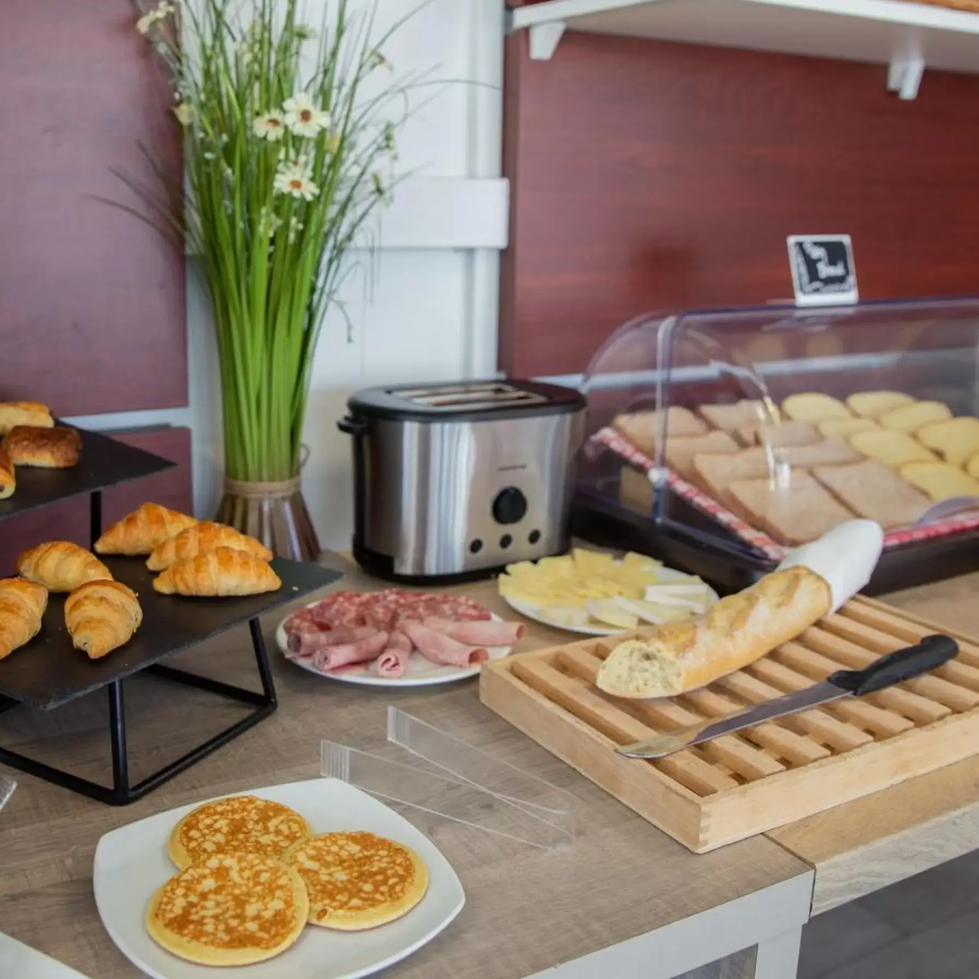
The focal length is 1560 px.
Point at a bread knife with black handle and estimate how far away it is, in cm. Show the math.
Position in the image: (806, 697)
Edges: (626, 756), (956, 648)
Size in pixels = √((956 - 626)² + (756 - 648)²) = 347 px
True size ≈ 28.0 cm
Depth = focal length · true size / size in pixels = 1560 · 28.0 / 347 = 125.9 cm
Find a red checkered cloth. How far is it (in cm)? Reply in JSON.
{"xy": [889, 535], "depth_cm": 158.9}
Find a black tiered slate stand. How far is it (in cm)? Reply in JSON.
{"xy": [45, 653], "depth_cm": 115.5}
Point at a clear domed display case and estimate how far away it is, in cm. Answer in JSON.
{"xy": [834, 435], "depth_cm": 169.5}
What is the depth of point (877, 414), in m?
1.774
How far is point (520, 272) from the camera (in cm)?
183.0
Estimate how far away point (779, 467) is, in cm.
160.4
